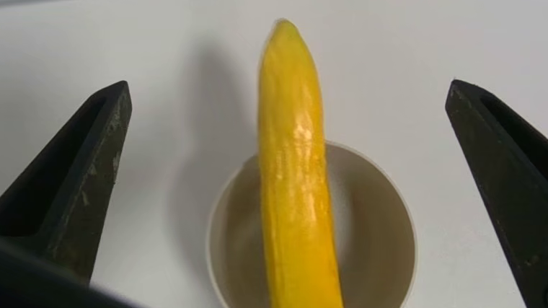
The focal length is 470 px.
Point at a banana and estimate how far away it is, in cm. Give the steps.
Location: (296, 190)
Edges: (259, 193), (329, 185)
Size in the image = √((329 - 259)² + (193 - 185)²) = 70 px
True size ≈ 3.5 cm
Depth = focal length · true size / size in the image = 470 · 3.5 / 70 = 23.5 cm
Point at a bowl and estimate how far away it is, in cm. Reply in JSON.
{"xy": [383, 234], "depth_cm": 27.7}
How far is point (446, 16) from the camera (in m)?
0.355
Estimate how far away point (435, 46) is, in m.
0.347
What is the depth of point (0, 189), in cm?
33.2
